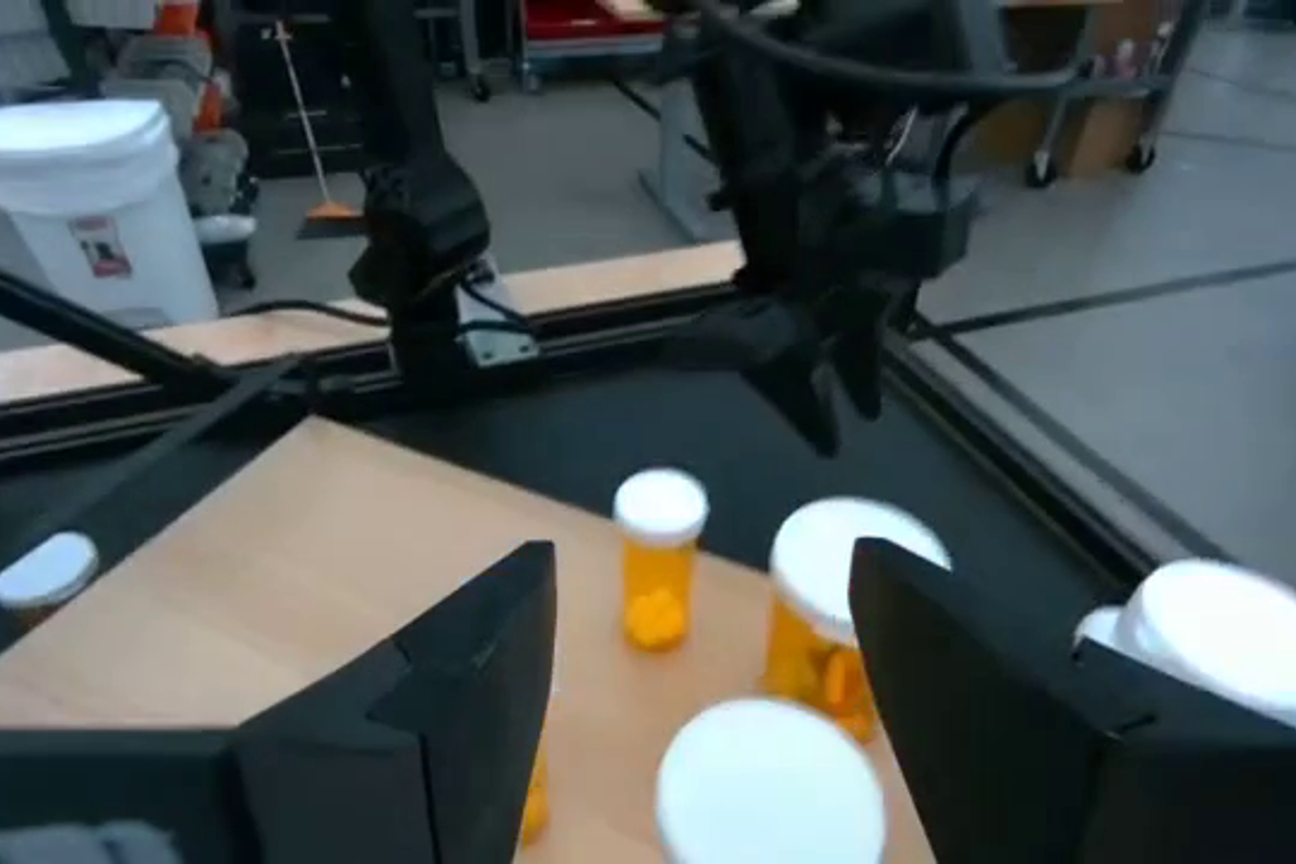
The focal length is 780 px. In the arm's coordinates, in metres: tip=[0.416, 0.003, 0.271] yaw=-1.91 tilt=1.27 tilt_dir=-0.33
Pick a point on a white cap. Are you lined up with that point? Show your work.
White cap: pixel (771, 795)
Where the gripper would land if it went straight down: (687, 813)
Offset right in the picture ≈ 0.017 m
Offset up in the picture ≈ 0.003 m
Picture right, in the arm's axes = (cos(yaw), sin(yaw)) = (cos(-1.91), sin(-1.91)) = (-0.333, -0.943)
Picture up, in the arm's axes = (-sin(yaw), cos(yaw)) = (0.943, -0.333)
Move = offset right × picture right + offset up × picture up = 0.017 × (-0.333, -0.943) + 0.003 × (0.943, -0.333) = (-0.003, -0.017) m
Target = tip + move = (0.416, 0.003) + (-0.003, -0.017) = (0.413, -0.014) m
Distance to move = √((-0.003)² + (-0.017)²) = 0.017 m
Lined up (within 0.02 m)? 0.017 < 0.02, so yes
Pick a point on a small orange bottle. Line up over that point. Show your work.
Small orange bottle: pixel (658, 500)
Where the gripper would land if it went straight down: (687, 813)
Offset right in the picture ≈ -0.004 m
Offset up in the picture ≈ 0.094 m
Picture right, in the arm's axes = (cos(yaw), sin(yaw)) = (cos(-1.91), sin(-1.91)) = (-0.333, -0.943)
Picture up, in the arm's axes = (-sin(yaw), cos(yaw)) = (0.943, -0.333)
Move = offset right × picture right + offset up × picture up = -0.004 × (-0.333, -0.943) + 0.094 × (0.943, -0.333) = (0.090, -0.028) m
Target = tip + move = (0.416, 0.003) + (0.090, -0.028) = (0.506, -0.025) m
Distance to move = √(0.090² + (-0.028)²) = 0.094 m
Lined up before the move (within 0.02 m)? 0.094 ≥ 0.02, so no
